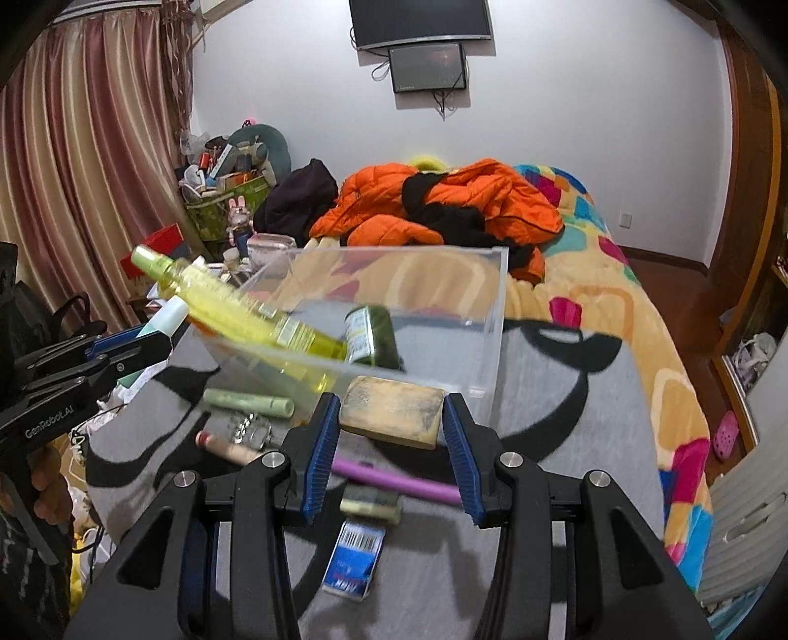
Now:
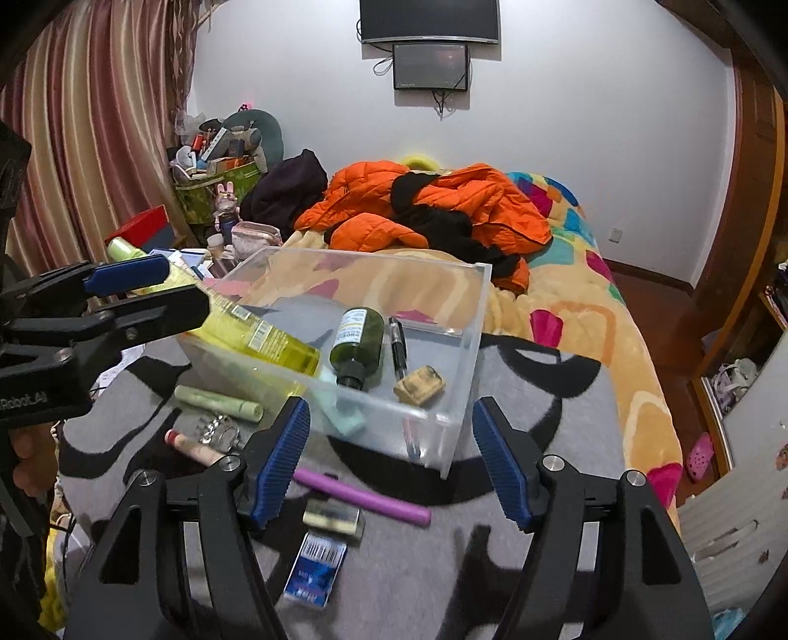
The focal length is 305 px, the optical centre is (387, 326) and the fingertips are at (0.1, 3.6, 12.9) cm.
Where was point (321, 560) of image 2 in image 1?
[360, 548]
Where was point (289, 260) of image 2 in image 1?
[308, 265]
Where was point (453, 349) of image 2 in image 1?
[477, 335]
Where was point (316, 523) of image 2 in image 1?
[353, 510]
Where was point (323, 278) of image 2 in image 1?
[343, 281]
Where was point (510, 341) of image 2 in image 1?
[533, 324]
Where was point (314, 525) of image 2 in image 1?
[351, 512]
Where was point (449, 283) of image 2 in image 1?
[467, 275]
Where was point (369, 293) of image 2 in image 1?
[389, 291]
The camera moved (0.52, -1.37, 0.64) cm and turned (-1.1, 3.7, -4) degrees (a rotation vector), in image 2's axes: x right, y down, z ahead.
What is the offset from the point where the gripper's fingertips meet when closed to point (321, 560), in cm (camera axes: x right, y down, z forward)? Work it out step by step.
Same point in image 1: (360, 548)
Lens distortion: too large to triangulate
Depth ~ 14.3 cm
Right of the camera ~ -4.1 cm
Down from the camera ~ 14.3 cm
From the fingertips = (right, down, depth) - fingertips = (-4.1, 14.3, 14.3) - (0.1, 3.6, 12.9) = (-4.2, 10.7, 1.4) cm
Would closing now pinch that exact spot? no
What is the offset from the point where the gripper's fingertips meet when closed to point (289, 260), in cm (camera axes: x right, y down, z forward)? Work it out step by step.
Same point in image 1: (308, 265)
Lens distortion: small
Corrected for the turn = (308, 265) rotated by (1.1, -3.7, 4) degrees = (291, 251)
Disparity in y = 251 - 260 = -9 px, too small to triangulate
Depth ~ 32.7 cm
Right of the camera ~ -11.2 cm
Down from the camera ~ -7.6 cm
From the fingertips = (right, down, depth) - fingertips = (-11.2, -7.6, 32.7) - (0.1, 3.6, 12.9) = (-11.3, -11.2, 19.8) cm
Would closing now pinch that exact spot? no
